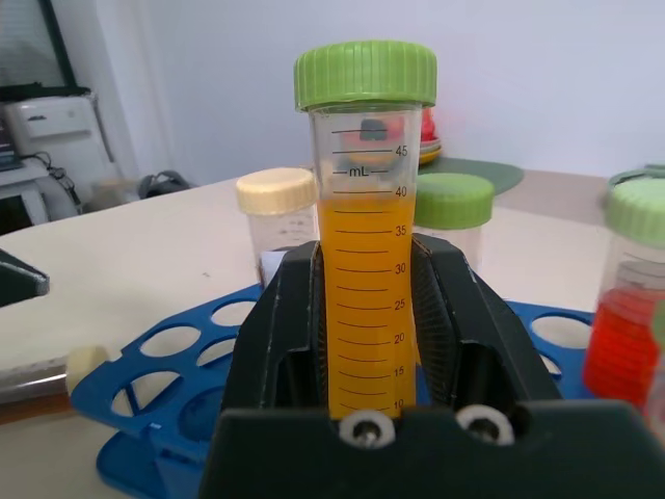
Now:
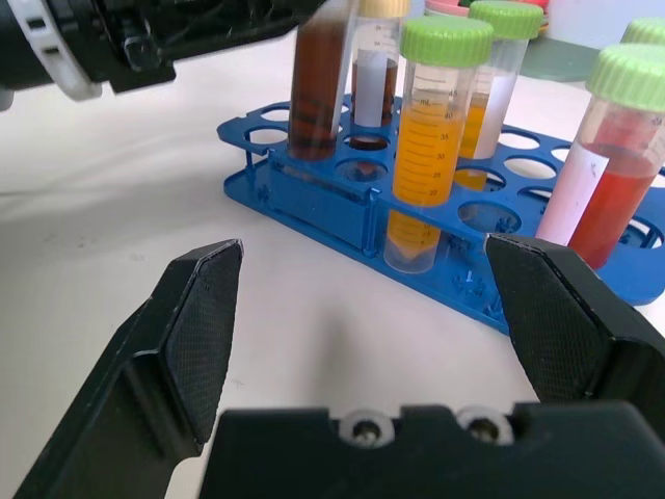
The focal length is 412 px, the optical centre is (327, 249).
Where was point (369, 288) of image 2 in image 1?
out of view
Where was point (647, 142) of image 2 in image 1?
out of view
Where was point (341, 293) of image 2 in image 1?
out of view
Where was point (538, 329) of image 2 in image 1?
on the gripper
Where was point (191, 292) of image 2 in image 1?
on the gripper
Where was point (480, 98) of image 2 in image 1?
hidden
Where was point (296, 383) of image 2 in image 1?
out of view
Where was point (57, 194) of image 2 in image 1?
out of view
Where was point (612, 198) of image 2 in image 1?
out of view
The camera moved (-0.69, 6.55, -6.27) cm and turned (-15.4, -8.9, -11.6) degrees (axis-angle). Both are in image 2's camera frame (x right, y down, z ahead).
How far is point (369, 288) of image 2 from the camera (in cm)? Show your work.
Match in image 1: out of view, so can't triangulate
Depth by eye ≈ 20.5 cm
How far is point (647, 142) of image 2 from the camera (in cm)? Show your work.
Match in image 1: out of view, so can't triangulate
Depth by eye ≈ 12.9 cm
